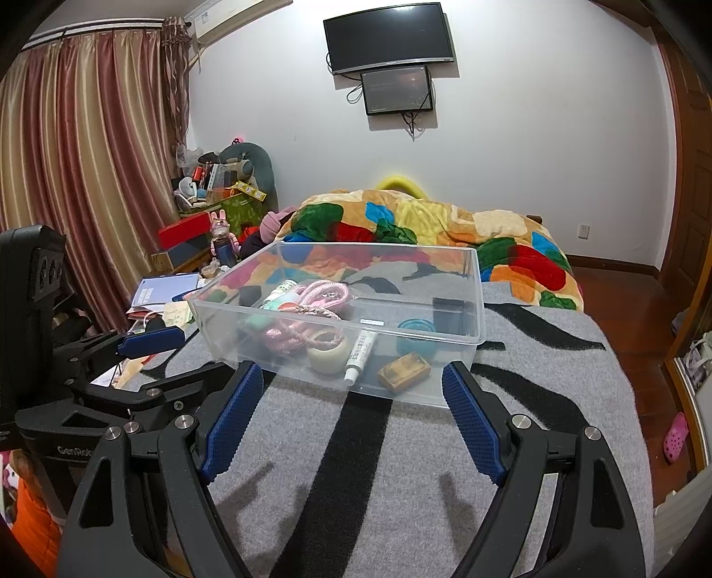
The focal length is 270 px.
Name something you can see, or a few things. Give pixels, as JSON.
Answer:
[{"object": "pink rope", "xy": [312, 307]}]

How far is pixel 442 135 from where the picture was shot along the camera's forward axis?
136.5cm

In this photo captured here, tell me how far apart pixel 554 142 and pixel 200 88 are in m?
2.612

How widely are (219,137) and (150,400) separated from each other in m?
2.311

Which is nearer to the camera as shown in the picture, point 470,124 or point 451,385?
point 451,385

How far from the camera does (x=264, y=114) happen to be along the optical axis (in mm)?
1573

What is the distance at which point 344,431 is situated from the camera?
18.3 cm

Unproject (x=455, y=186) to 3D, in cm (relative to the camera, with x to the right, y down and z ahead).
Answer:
(65.1, -67.2, 151.3)

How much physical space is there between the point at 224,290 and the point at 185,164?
2086 mm

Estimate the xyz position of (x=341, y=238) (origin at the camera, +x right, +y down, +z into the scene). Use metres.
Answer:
(-0.021, -0.162, 0.772)

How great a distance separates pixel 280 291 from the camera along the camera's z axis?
32.6 cm

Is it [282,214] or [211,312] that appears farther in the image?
[282,214]

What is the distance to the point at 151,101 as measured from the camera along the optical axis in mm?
1220

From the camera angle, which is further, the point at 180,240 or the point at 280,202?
the point at 280,202

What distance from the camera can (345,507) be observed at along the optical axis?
13.0 cm

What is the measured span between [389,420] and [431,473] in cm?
5.4

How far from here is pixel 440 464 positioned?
147 mm

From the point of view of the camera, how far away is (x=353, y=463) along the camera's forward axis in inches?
6.22
